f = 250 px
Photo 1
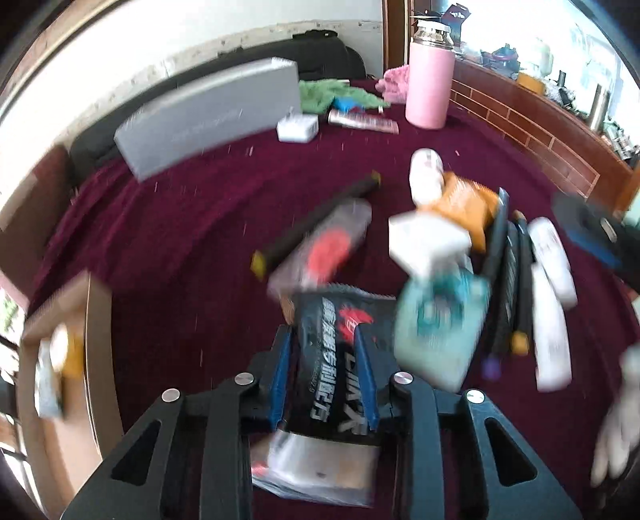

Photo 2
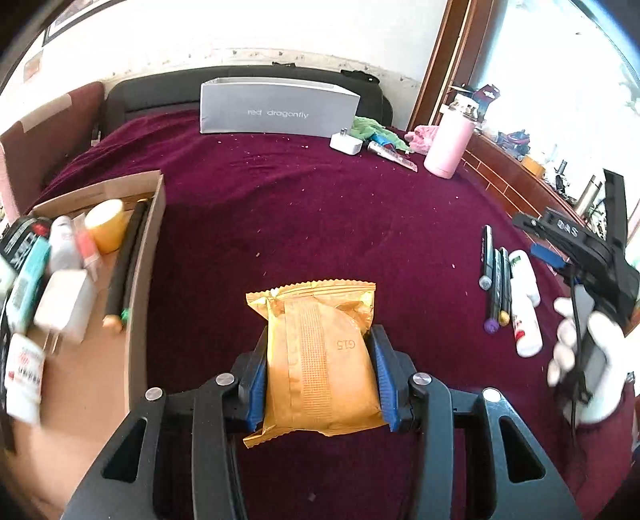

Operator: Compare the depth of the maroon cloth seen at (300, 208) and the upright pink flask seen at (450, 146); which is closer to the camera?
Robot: The maroon cloth.
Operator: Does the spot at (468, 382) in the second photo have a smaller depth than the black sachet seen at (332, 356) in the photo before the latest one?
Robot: No.
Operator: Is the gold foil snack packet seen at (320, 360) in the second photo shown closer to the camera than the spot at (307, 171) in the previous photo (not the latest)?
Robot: Yes.
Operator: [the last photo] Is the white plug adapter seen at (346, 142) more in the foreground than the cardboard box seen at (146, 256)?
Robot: No.
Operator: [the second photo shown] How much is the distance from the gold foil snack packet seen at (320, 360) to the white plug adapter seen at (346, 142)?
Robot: 37.4 cm.
